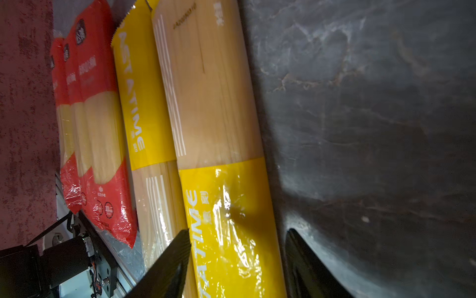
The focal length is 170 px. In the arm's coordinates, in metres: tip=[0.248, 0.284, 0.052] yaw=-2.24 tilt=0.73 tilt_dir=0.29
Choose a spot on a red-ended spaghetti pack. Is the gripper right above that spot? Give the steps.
Red-ended spaghetti pack: pixel (70, 180)
Spot straight below the gripper: (248, 227)
Offset right in the picture ≈ -0.368 m
Offset up in the picture ≈ -0.026 m (measured in the arm's xy plane; from this camera angle, the point appears above the landing spot)
Picture right, in the arm's axes = (cos(yaw), sin(yaw)) = (cos(-2.24), sin(-2.24)) = (-0.620, -0.784)
Picture up, in the arm's axes = (-sin(yaw), cos(yaw)) = (0.784, -0.620)
Move = offset right × picture right + offset up × picture up = -0.368 × (-0.620, -0.784) + (-0.026) × (0.784, -0.620) = (0.208, 0.305) m
Target = tip + move = (0.248, 0.284) + (0.208, 0.305) = (0.456, 0.589) m
Distance to move = √(0.208² + 0.305²) = 0.369 m
Lined up (within 0.02 m)? 0.369 ≥ 0.02, so no
